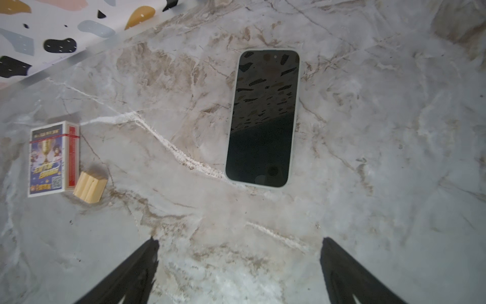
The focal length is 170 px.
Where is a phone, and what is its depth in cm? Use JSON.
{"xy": [265, 99], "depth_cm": 19.6}
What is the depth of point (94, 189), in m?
0.216
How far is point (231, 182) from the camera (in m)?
0.202
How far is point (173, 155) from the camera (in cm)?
21.8
